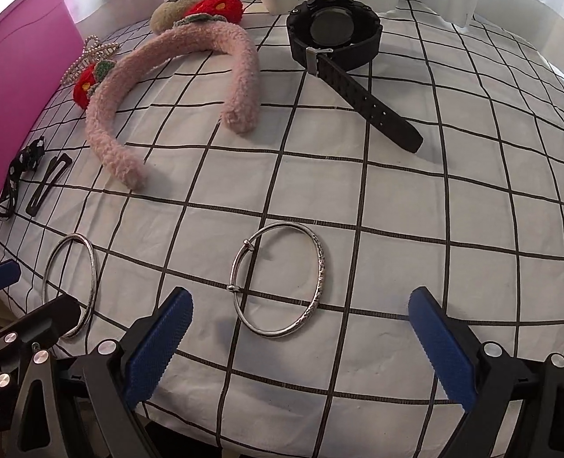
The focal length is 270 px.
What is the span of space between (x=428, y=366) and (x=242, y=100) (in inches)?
6.65

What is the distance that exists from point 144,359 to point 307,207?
10.0 cm

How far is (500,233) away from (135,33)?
0.472 meters

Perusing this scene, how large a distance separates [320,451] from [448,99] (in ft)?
0.731

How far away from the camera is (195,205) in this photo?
0.146 metres

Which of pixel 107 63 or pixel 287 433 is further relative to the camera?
pixel 107 63

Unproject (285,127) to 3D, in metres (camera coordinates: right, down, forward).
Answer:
(0.002, -0.061, 0.155)

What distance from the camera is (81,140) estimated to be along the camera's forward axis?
0.195m

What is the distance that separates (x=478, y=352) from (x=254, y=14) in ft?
1.090

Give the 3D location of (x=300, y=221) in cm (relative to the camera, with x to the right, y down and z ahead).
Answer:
(0.9, -0.3, 13.2)

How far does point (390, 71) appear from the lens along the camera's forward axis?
16.3 cm

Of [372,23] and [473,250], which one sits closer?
[473,250]

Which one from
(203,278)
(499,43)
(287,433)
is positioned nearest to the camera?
(287,433)

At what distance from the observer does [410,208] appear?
12.6 cm

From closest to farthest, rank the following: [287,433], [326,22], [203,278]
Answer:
1. [287,433]
2. [203,278]
3. [326,22]

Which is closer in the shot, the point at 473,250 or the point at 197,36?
the point at 473,250

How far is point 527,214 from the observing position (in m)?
0.111

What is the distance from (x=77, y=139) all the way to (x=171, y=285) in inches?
7.68

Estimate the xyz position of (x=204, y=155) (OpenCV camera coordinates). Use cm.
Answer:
(-4.7, -4.5, 15.7)

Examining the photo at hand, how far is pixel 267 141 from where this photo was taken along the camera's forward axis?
153mm

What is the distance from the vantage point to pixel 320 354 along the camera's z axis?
10.9 cm

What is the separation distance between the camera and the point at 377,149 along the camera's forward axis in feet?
0.461

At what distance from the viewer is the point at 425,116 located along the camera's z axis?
0.473 ft
